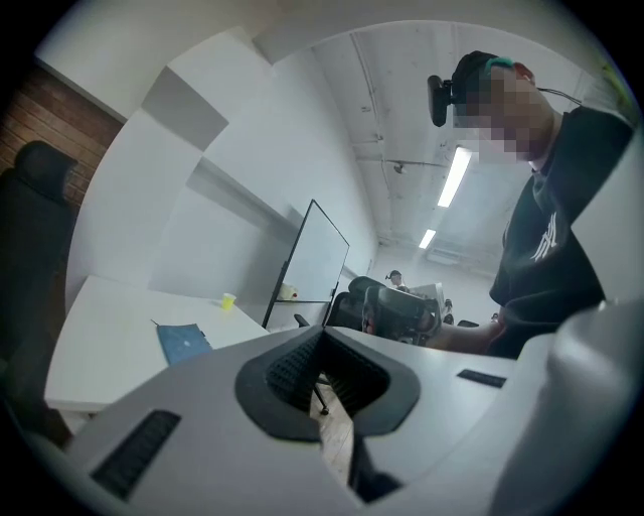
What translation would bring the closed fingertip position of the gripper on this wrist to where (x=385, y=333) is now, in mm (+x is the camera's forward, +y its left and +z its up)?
(104, -95, -70)

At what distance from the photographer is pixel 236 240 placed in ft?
3.421

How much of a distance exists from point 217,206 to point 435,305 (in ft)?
3.781

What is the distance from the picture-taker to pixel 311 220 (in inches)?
50.32

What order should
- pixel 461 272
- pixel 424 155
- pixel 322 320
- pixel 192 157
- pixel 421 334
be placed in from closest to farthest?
pixel 421 334
pixel 192 157
pixel 424 155
pixel 322 320
pixel 461 272

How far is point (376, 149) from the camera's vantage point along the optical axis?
1.902 m

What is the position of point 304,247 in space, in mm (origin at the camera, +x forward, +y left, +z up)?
(1285, 142, 66)

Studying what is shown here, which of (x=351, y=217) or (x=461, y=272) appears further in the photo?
(x=461, y=272)

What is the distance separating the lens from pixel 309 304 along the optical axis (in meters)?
2.237

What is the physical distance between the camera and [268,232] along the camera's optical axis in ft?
4.216

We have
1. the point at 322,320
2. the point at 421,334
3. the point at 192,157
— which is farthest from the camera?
the point at 322,320

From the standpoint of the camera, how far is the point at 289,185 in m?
1.170

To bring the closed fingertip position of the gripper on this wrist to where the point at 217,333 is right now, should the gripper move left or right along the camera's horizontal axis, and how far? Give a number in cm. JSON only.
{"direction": "left", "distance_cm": 42.4}

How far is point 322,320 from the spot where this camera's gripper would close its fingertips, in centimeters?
301.8

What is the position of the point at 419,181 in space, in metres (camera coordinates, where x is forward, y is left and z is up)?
(2.363, -1.814, 1.356)

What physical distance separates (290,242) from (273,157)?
0.829m

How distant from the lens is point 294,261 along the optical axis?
47.50 inches

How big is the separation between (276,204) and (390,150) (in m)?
2.085

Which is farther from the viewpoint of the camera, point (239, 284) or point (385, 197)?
point (385, 197)

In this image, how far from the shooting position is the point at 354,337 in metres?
0.090

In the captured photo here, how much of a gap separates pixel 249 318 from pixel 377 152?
2568 millimetres

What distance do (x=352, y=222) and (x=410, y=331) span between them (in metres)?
2.560

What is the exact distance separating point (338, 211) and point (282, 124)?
130.1 cm

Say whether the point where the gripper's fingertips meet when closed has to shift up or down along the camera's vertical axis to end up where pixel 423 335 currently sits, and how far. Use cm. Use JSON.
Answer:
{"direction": "down", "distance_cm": 7.6}

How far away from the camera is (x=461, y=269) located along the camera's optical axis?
393.7 cm

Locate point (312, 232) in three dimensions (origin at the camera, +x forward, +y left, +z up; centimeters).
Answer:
(133.7, 7.6, 20.4)
